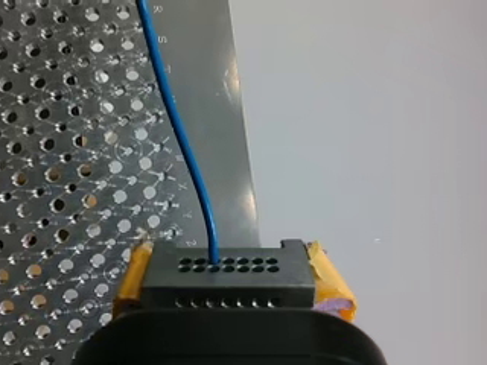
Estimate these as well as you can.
What distance is the perforated table seen at <11, 152> from the camera at? (Unit: centimetres)

28.6 cm

What distance separates the spot at pixel <35, 119> from the camera? (Unit: centimetres)

29.0 cm

Range to the spot at pixel <19, 230>? (Unit: centimetres)

28.6 cm

What's the distance from my viewpoint to the spot at pixel <219, 231>? (Unit: centimetres)

31.8 cm

How far off is the spot at pixel <182, 190> from whoever took this picture? (Unit: centimetres)

31.2 cm

